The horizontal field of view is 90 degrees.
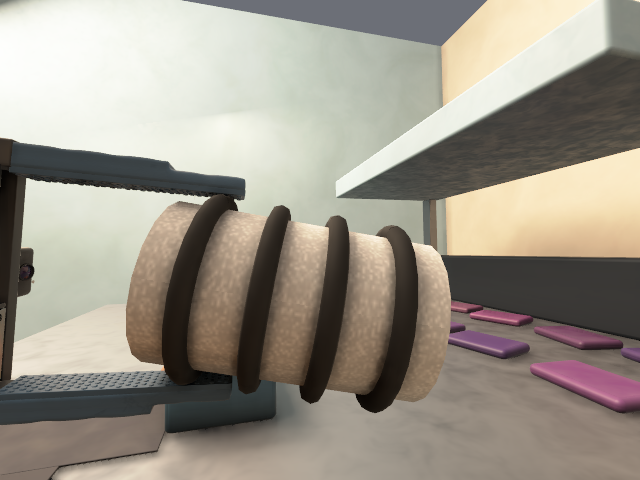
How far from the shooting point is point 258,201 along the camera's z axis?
1934 mm

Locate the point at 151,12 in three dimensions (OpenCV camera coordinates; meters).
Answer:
(-0.961, -1.297, 1.818)

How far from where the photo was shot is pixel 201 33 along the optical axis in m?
1.885

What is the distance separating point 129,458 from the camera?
0.300 m

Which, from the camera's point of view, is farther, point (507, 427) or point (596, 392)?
point (596, 392)

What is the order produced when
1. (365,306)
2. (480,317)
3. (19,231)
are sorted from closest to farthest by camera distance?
1. (365,306)
2. (19,231)
3. (480,317)

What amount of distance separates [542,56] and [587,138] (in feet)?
1.172

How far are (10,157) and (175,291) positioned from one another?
116mm

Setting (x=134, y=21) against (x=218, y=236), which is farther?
(x=134, y=21)

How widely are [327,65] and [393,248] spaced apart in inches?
87.45

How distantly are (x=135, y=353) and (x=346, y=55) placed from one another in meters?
2.355

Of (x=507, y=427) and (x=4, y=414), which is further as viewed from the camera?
(x=507, y=427)

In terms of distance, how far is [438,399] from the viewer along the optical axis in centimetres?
41.0

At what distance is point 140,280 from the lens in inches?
6.05

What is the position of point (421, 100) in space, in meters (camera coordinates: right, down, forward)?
(0.718, -0.987, 2.257)

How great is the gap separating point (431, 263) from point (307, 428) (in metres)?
0.265

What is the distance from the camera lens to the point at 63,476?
0.277m

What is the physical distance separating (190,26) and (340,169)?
3.978 ft

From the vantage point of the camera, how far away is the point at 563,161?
912 mm

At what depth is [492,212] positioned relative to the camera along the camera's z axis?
1.864 metres

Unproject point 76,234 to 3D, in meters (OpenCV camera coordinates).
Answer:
(-1.284, -0.029, 1.681)

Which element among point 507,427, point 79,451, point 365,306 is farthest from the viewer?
point 507,427

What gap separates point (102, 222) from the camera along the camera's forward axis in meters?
1.714
